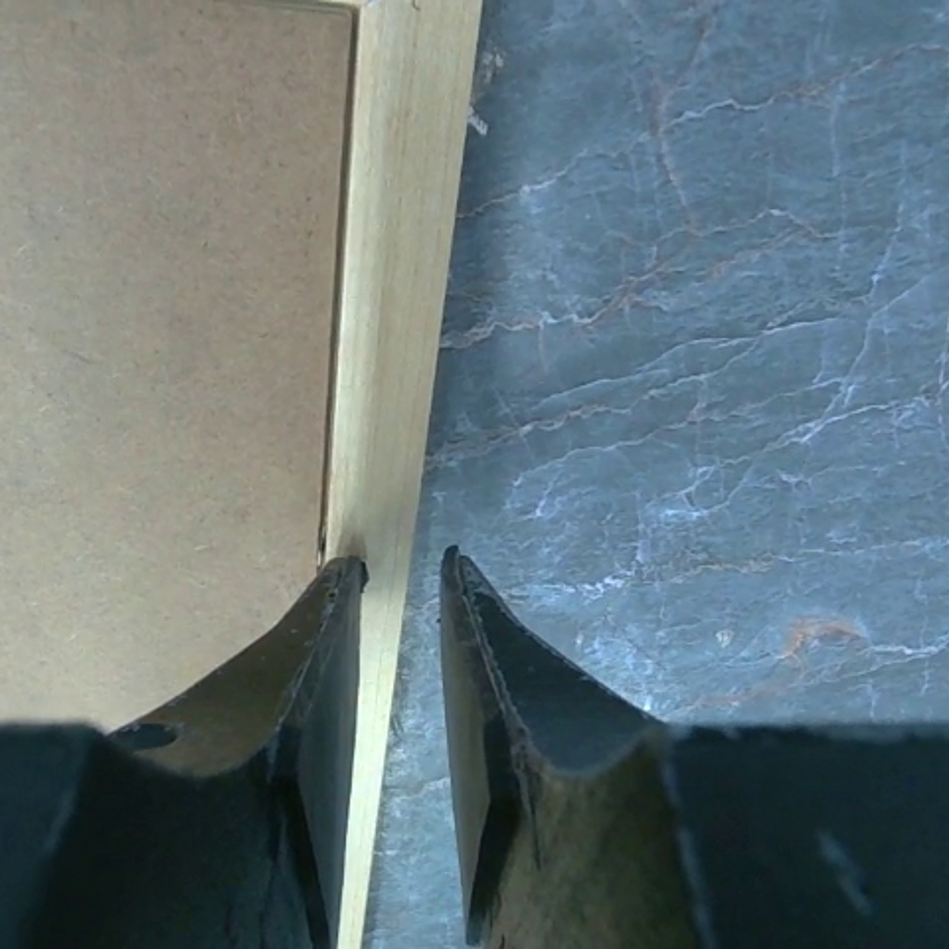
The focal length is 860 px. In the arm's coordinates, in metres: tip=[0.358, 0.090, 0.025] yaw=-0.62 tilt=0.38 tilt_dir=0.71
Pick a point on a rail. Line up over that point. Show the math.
Rail: at (396, 236)
Spot straight below the gripper: (396, 548)
Gap right in the image: about 0.000 m
Gap up in the image: about 0.057 m
Image right, in the arm's axes = (cos(yaw), sin(yaw)) = (cos(-0.62), sin(-0.62)) = (0.814, -0.581)
Image up, in the arm's axes = (-sin(yaw), cos(yaw)) = (0.581, 0.814)
Move = gap right * image right + gap up * image up = 0.000 * (0.814, -0.581) + 0.057 * (0.581, 0.814) = (0.033, 0.046) m
Target = tip + move = (0.358, 0.090) + (0.033, 0.046) = (0.391, 0.136) m
Distance to move = sqrt(0.033^2 + 0.046^2) = 0.057 m
Lined up to begin with (within 0.02 m)? 0.057 >= 0.02, so no
